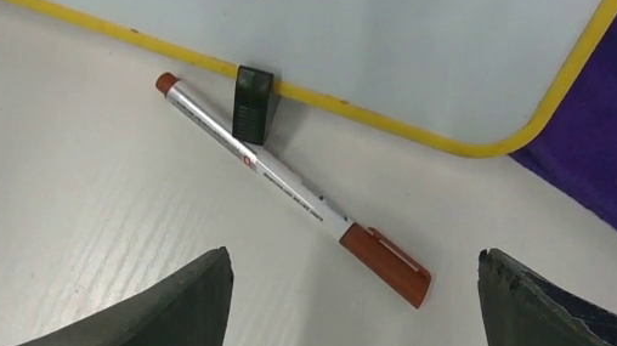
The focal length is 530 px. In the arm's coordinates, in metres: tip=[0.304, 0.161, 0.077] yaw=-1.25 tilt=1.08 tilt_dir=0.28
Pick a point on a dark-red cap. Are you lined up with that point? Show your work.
Dark-red cap: at (386, 265)
Where the gripper would land if lowered vertically: (341, 271)
Gap right in the image: about 0.018 m
Gap up in the image: about 0.003 m
Image right, in the arm's axes = (cos(yaw), sin(yaw)) = (cos(-1.25), sin(-1.25)) = (0.315, -0.949)
Image up, in the arm's axes = (-sin(yaw), cos(yaw)) = (0.949, 0.315)
Move = gap right * image right + gap up * image up = 0.018 * (0.315, -0.949) + 0.003 * (0.949, 0.315) = (0.009, -0.016) m
New position = tip + move = (0.304, 0.161) + (0.009, -0.016) = (0.313, 0.145) m
Distance to move = sqrt(0.009^2 + (-0.016)^2) = 0.018 m
Lined up (within 0.02 m)? 0.018 < 0.02, so yes
